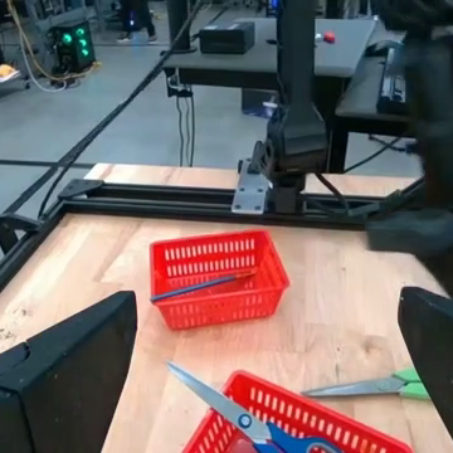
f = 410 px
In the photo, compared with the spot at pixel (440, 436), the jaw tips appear higher.
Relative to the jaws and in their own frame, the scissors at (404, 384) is 166 mm right, 228 mm down and 233 mm forward.
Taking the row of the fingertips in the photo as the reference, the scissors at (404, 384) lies below it.
